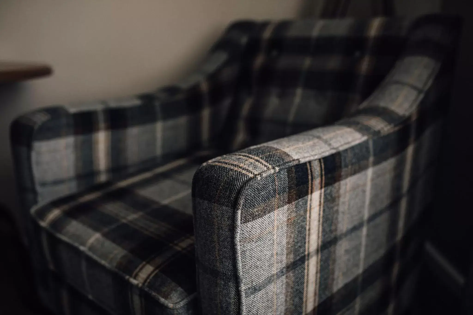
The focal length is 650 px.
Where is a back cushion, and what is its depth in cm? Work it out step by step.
Pixel: (308, 74)
Edges: (223, 133), (406, 23)
Apparent size = sqrt((406 - 223)**2 + (133 - 23)**2) = 214 px
True size ~ 58.0 cm
Depth = focal length * true size / apparent size = 650 * 58.0 / 214 = 176.2 cm
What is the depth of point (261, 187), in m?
1.144
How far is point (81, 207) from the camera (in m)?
1.492
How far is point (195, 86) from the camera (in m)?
1.814
